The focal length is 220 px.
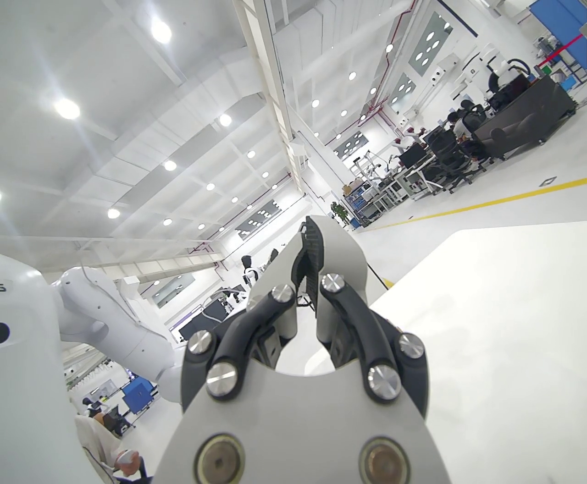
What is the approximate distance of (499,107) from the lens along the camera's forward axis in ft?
9.311

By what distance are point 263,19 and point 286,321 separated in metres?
3.574

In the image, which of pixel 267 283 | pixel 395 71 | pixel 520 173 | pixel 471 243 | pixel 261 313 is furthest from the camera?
pixel 395 71

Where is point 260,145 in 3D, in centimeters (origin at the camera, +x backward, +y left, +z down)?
(-509.2, 91.0, -198.9)

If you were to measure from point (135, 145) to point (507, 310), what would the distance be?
4.013 meters

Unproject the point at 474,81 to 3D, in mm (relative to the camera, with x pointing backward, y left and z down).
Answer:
(-3075, -2559, -2195)

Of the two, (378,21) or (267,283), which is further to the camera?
(378,21)

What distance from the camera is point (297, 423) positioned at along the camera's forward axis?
0.050 m

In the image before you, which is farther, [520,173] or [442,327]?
[520,173]

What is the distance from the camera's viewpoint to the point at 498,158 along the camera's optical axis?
334.2 centimetres

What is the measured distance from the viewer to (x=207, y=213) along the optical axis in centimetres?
571.0

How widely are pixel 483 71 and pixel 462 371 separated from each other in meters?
4.189

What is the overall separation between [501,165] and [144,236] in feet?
21.612

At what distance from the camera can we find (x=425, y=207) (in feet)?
13.076

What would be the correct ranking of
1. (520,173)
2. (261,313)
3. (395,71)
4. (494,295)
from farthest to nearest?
1. (395,71)
2. (520,173)
3. (494,295)
4. (261,313)

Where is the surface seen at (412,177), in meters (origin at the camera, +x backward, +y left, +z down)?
(-4.547, -2.333, -1.107)

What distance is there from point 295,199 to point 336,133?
224.6cm

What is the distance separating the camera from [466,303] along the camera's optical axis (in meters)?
0.374

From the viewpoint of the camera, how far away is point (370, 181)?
18.963 feet

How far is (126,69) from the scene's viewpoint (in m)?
2.400

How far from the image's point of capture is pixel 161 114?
9.500 ft

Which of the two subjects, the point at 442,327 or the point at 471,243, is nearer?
the point at 442,327

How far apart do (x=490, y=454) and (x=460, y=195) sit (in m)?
3.875
